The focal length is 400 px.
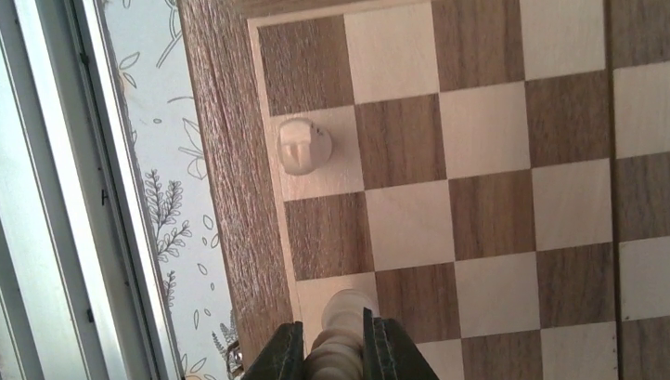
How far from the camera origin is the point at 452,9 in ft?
0.449

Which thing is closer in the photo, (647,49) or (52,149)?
(647,49)

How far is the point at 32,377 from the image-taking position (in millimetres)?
179

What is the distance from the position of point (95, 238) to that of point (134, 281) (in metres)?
0.026

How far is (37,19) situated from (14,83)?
0.028m

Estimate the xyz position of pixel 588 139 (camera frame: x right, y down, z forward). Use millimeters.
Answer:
(89, -18, 141)

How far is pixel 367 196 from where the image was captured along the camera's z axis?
0.145 meters

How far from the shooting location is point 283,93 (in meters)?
0.142

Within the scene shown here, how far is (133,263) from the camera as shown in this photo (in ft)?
0.590

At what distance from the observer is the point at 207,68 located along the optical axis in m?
0.141

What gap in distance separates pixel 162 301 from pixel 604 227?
0.183 m

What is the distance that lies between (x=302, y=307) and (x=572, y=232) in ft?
0.338

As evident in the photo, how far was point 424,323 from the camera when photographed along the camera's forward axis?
0.493ft

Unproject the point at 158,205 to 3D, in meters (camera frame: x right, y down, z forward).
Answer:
(-0.077, 0.007, 0.172)

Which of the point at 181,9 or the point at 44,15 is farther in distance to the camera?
the point at 44,15

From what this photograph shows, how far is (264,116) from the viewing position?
14.2 cm

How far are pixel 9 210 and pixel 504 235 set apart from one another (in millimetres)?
204

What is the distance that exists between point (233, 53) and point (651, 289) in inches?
6.89

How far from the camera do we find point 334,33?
0.139 metres

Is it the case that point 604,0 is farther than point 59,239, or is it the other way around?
point 59,239

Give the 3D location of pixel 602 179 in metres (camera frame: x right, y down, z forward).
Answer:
(0.095, -0.004, 0.142)
